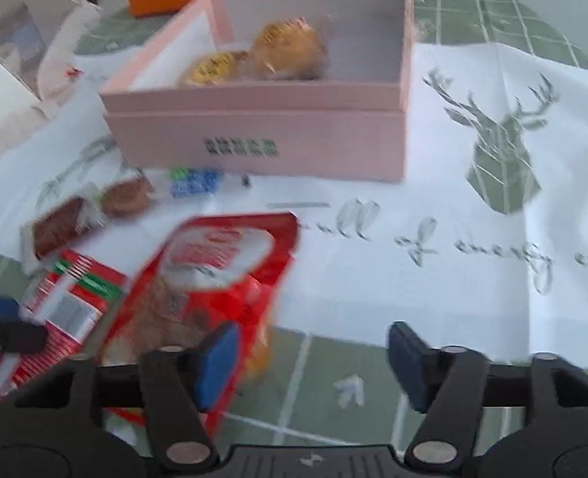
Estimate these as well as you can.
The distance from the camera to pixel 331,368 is 19.0 cm.
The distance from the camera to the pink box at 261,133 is 24.6 cm.
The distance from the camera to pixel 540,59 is 31.6 cm.
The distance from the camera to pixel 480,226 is 22.2 cm.
